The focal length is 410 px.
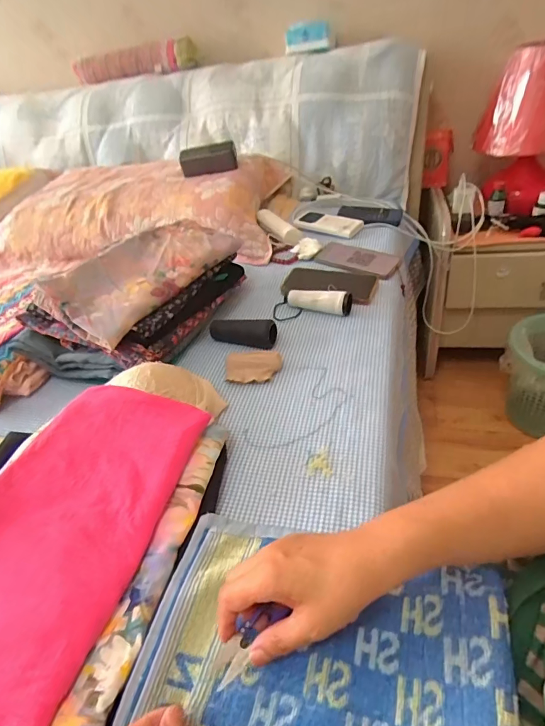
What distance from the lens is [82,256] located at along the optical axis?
0.944m

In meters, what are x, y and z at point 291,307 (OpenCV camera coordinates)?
(0.033, -0.096, 0.713)

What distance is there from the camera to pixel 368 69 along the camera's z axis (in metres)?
0.987

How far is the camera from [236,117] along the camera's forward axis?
1.099 metres

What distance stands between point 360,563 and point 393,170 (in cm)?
100.8

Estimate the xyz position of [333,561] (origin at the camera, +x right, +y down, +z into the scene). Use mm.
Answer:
(44, 144, 299)

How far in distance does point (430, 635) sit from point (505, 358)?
2.794ft

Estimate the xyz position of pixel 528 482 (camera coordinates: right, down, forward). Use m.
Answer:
(0.194, 0.091, 0.312)

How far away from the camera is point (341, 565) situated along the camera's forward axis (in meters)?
0.296

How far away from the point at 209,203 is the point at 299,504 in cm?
67.6

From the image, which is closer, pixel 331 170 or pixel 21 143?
pixel 331 170

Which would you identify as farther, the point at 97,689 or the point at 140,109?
the point at 140,109

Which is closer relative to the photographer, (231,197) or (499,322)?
(231,197)

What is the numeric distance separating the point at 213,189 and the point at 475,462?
885 millimetres

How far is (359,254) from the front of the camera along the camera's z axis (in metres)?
0.812

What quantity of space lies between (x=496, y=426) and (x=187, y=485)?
0.944 meters

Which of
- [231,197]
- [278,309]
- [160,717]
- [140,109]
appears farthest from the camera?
[140,109]

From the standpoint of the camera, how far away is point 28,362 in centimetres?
61.0

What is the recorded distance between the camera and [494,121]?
974 millimetres

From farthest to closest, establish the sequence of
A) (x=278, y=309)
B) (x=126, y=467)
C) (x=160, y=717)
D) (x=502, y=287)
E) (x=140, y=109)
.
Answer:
(x=140, y=109), (x=502, y=287), (x=278, y=309), (x=126, y=467), (x=160, y=717)

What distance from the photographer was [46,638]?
310 millimetres

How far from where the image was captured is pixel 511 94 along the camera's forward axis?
928mm

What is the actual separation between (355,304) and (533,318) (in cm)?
58.3
